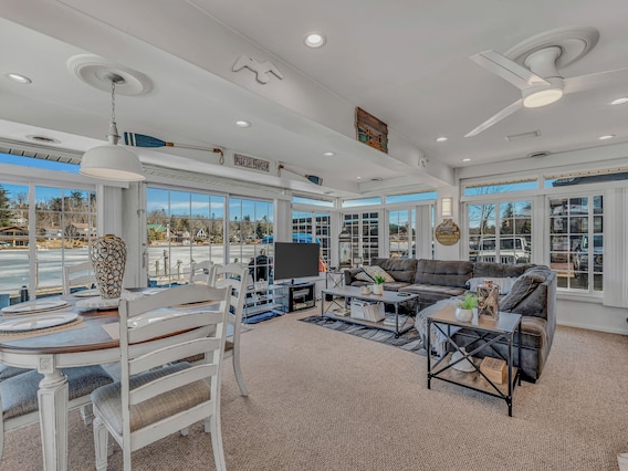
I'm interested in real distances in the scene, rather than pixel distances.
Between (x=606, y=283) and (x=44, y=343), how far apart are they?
599 centimetres

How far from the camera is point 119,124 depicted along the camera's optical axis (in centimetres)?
304

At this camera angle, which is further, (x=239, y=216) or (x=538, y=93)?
(x=239, y=216)

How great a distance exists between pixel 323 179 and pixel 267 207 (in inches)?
45.9

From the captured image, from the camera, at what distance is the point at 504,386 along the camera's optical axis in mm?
2562

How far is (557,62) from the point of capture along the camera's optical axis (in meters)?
2.23

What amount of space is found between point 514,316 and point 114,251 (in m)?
3.21

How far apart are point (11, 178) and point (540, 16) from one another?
4.47 m

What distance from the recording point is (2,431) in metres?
1.39

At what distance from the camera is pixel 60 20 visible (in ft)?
4.61

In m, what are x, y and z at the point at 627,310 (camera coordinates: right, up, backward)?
(4.13, -0.98, -4.32)

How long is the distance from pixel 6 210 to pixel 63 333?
245 cm

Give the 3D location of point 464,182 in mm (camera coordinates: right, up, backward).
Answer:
(2657, 931, -5672)

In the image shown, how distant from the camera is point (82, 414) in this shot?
6.91ft

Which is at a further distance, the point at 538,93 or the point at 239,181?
the point at 239,181

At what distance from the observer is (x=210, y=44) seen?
1.75m

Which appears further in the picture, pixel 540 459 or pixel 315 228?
pixel 315 228

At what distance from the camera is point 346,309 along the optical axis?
485 centimetres

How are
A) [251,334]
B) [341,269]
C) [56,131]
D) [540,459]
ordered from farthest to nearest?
[341,269] > [251,334] > [56,131] > [540,459]

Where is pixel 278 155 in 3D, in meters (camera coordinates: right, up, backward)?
(-0.53, 1.16, -4.54)

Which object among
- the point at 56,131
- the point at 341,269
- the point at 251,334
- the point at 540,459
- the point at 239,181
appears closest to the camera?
the point at 540,459

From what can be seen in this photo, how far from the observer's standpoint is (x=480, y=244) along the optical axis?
5611 mm

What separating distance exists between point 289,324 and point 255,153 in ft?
8.21
